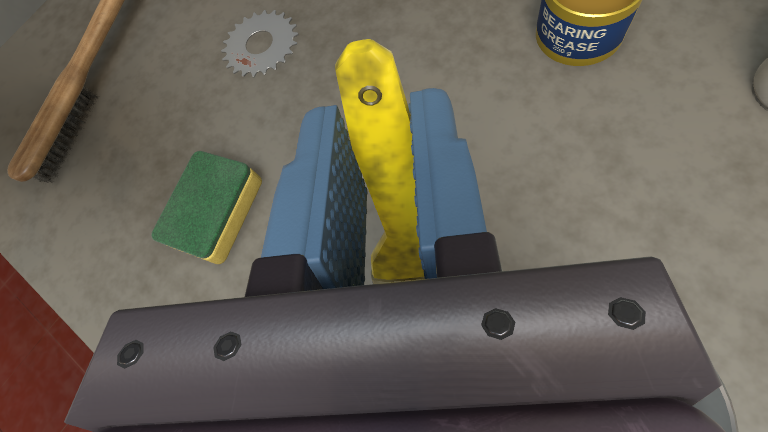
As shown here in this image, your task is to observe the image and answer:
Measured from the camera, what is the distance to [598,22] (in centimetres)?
34.2

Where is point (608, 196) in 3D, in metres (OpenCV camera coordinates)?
(0.187, -0.016, 0.348)

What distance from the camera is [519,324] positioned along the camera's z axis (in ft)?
0.200

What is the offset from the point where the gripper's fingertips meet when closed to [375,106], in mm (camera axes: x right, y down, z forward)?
(-3, -8, -17)

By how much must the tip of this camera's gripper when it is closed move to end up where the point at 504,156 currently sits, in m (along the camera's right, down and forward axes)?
(0.108, -0.032, 0.247)

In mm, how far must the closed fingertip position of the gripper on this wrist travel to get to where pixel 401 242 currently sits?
46

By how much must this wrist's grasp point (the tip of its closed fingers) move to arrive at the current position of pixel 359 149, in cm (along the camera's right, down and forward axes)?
(-0.8, 0.1, -0.4)

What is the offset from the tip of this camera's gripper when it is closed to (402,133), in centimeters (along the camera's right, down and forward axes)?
(0.5, -0.3, -0.9)

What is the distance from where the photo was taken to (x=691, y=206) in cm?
33.3

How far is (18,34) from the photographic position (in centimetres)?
56.8

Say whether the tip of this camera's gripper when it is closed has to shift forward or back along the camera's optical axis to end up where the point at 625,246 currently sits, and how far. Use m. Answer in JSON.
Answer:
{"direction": "forward", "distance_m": 0.203}

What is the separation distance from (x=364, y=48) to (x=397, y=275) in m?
0.105

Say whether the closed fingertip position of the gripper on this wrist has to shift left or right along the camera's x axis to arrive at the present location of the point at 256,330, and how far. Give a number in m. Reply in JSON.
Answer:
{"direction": "left", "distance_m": 0.022}

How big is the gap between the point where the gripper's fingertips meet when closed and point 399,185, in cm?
1.4

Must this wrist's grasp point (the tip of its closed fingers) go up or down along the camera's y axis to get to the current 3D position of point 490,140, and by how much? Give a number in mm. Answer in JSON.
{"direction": "up", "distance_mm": 48}

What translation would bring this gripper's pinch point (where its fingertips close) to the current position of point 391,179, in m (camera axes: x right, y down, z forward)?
(0.002, 0.009, 0.005)

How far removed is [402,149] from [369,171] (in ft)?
0.045

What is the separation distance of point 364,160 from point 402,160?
1.2cm

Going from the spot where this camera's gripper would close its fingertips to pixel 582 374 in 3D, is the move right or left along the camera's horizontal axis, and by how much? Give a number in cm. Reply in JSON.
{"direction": "right", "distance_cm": 2.6}

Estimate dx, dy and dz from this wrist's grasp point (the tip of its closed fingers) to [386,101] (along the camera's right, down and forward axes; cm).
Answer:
(0.0, -0.9, -1.8)
